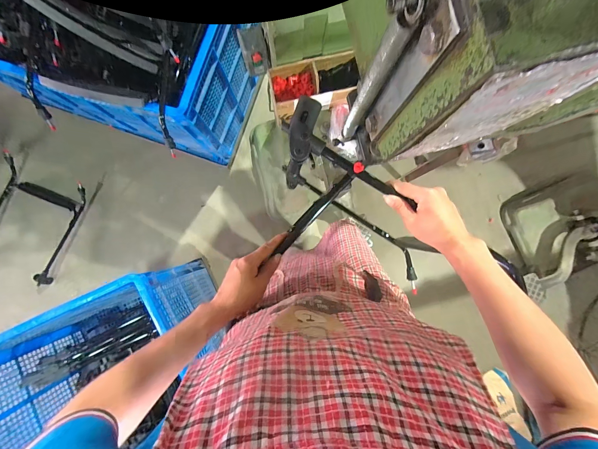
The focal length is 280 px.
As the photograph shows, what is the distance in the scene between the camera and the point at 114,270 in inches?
52.50

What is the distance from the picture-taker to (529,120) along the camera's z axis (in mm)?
212

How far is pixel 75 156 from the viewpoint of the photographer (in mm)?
1338

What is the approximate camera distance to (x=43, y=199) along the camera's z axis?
132.0 cm

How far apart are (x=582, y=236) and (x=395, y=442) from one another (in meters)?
1.65

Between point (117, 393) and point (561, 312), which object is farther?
point (561, 312)

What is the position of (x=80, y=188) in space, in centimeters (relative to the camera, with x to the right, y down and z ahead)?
(-105.1, -17.3, 132.7)

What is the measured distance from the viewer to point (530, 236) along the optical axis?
1.37 m

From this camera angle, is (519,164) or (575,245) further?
(519,164)

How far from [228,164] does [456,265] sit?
3.756 ft

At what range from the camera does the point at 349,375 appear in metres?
0.20

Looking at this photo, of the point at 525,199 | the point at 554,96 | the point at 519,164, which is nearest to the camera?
the point at 554,96

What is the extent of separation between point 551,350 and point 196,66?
983 millimetres

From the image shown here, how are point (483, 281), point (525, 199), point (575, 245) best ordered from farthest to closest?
1. point (525, 199)
2. point (575, 245)
3. point (483, 281)

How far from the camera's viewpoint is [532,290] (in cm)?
129.3

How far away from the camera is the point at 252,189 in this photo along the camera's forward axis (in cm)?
141.2

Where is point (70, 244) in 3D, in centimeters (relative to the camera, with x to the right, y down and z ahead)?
(-110.4, 9.5, 133.3)

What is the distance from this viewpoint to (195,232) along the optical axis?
1.38 meters

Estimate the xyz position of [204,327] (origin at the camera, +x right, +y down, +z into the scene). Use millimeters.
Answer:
(-125, 136, 367)

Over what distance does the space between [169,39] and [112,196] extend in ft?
3.13

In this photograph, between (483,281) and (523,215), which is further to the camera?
(523,215)

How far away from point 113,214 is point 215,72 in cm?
91.0

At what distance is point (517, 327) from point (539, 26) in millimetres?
354
